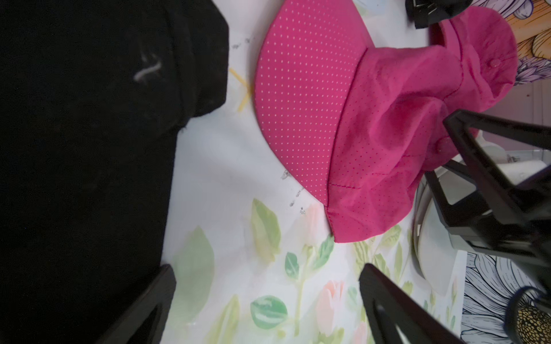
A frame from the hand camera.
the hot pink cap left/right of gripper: right
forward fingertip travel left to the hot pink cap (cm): 9.3
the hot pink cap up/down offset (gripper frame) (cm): up: 6.1
